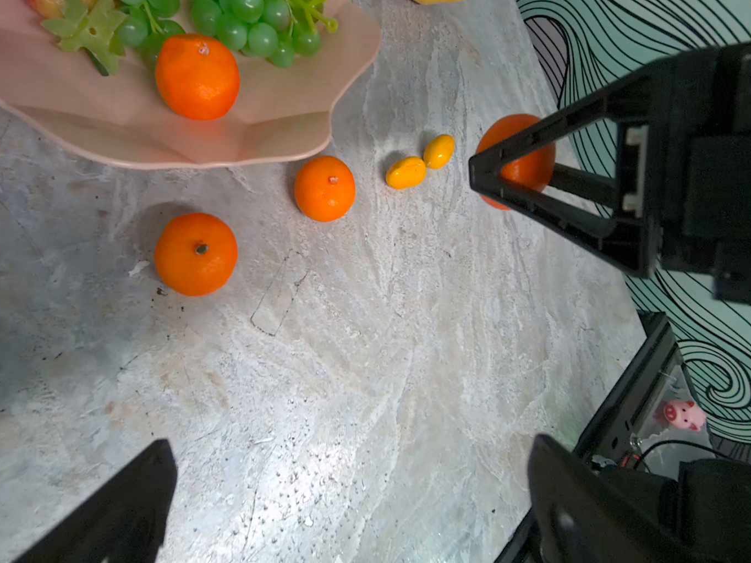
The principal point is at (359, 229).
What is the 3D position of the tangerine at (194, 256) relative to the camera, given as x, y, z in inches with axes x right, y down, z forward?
-3.2, 0.3, 7.5
